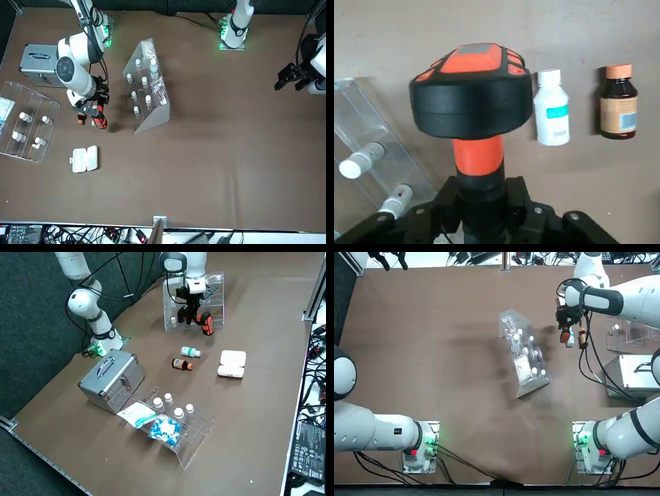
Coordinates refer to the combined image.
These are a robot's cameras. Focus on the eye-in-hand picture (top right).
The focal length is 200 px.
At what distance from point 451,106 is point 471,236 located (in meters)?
0.087

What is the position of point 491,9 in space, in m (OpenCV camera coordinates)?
(-0.010, -0.148, 0.253)

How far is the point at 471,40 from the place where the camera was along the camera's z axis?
0.263 metres

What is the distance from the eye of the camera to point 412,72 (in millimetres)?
275

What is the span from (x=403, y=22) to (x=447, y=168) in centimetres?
22.1

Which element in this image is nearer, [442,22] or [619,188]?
[442,22]

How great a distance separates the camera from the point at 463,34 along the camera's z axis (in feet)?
0.857

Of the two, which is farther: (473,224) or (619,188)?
(619,188)

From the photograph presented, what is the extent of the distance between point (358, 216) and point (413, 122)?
0.211 meters

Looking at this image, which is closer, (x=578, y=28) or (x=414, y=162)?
(x=578, y=28)

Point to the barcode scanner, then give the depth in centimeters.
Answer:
[471, 106], 7.5 centimeters

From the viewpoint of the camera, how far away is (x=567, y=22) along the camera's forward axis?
0.851 feet

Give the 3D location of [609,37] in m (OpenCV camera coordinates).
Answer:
(0.152, -0.119, 0.266)

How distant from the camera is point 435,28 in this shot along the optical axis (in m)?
0.258

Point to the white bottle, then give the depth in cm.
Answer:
(552, 107), 25.3 cm

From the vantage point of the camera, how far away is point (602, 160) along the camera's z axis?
325mm

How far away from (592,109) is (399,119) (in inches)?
11.53

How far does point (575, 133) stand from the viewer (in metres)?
0.309

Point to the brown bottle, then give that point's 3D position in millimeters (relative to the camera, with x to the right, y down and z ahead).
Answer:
(618,101), at (156, -30, 255)

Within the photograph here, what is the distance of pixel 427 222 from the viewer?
0.092 m
